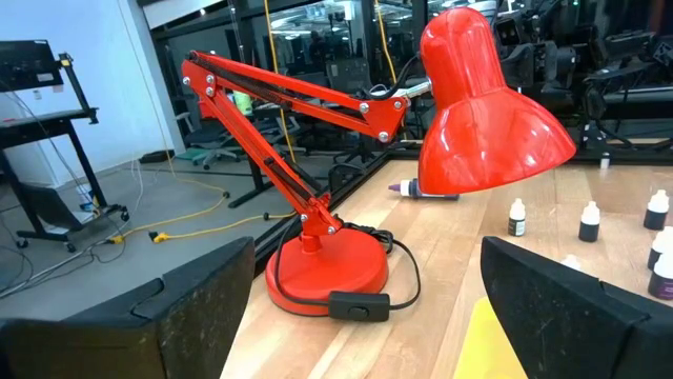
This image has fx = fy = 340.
Question: Going by the picture, should the bottle at 517,211 be shifted right or left to make it more off-centre?
Answer: right

Question: Imagine walking toward the camera from a point far beyond both objects along its line of sight. Which would you reach second, the bottle at 517,211 or the big red lamp shade at 496,141?
Answer: the big red lamp shade

